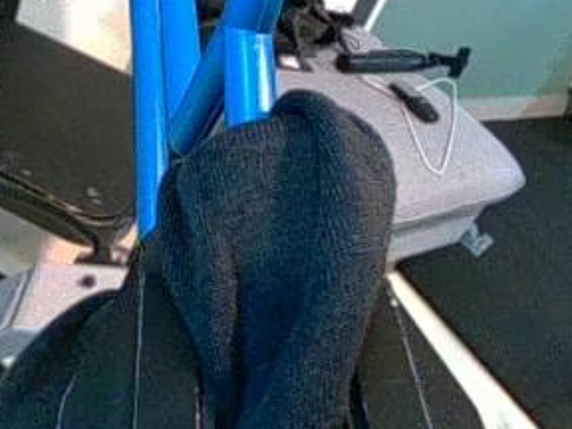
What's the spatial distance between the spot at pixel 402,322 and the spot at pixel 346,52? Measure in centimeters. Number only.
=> 134.1
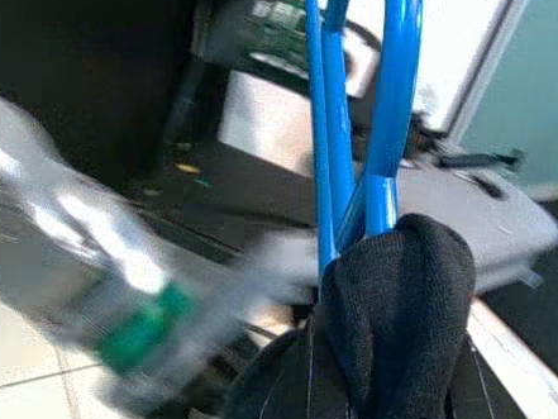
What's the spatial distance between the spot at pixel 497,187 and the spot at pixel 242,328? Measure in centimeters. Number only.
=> 113.6
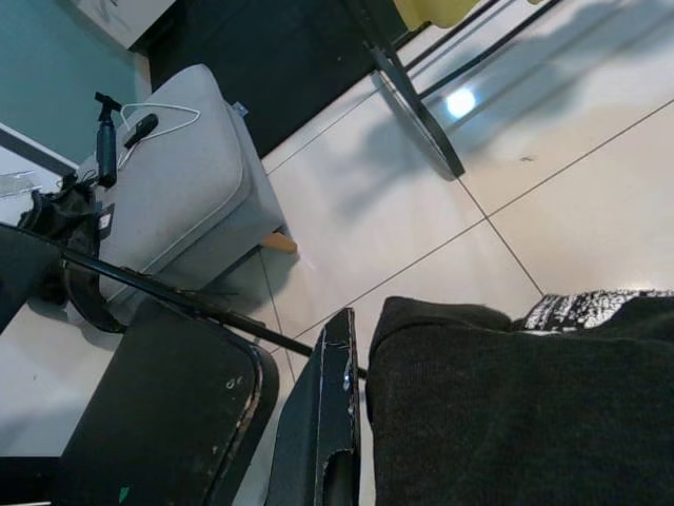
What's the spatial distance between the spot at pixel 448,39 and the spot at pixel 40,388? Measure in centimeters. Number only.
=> 109.3
